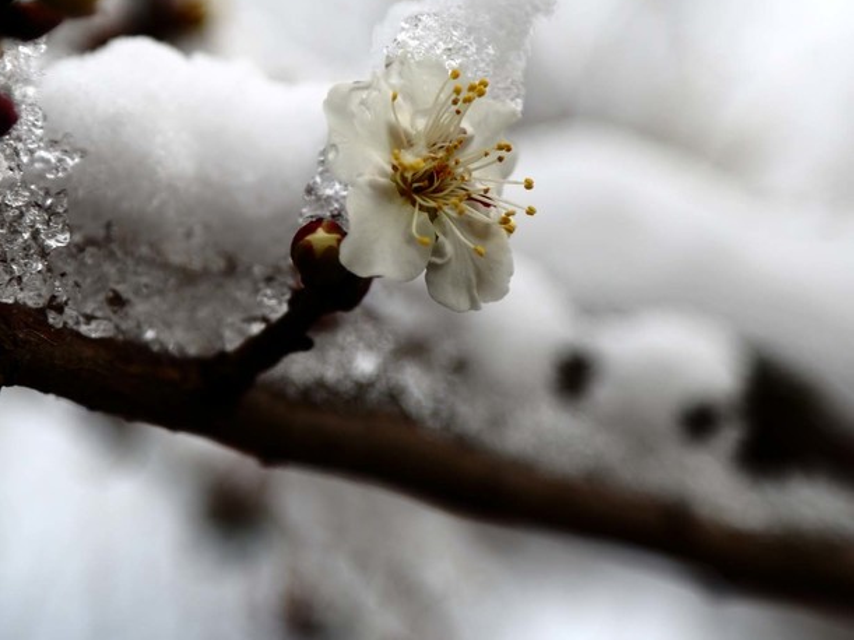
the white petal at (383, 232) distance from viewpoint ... 0.139m
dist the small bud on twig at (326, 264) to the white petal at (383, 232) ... 0.006m
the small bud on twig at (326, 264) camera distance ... 0.139m
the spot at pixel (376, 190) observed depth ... 0.140m
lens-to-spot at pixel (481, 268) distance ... 0.145m
